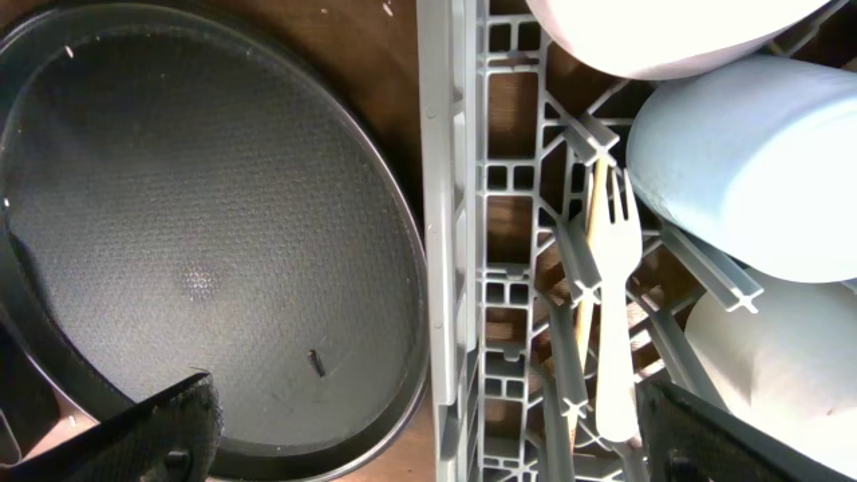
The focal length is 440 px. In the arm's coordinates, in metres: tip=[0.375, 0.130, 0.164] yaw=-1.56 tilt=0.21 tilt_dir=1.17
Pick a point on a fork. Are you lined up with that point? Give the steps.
Fork: at (617, 243)
Going straight down, the gripper lands at: (473, 240)
Offset right in the picture ≈ 0.067 m
Offset up in the picture ≈ -0.006 m
Picture right, in the arm's axes = (cos(yaw), sin(yaw)) = (cos(-1.56), sin(-1.56)) = (0.011, -1.000)
Picture up, in the arm's axes = (-sin(yaw), cos(yaw)) = (1.000, 0.011)
Move = offset right × picture right + offset up × picture up = 0.067 × (0.011, -1.000) + (-0.006) × (1.000, 0.011) = (-0.005, -0.067) m
Goal = tip + move = (0.375, 0.130) + (-0.005, -0.067) = (0.370, 0.063) m
Distance to move = √((-0.005)² + (-0.067)²) = 0.067 m
Lined up (within 0.02 m)? 0.067 ≥ 0.02, so no
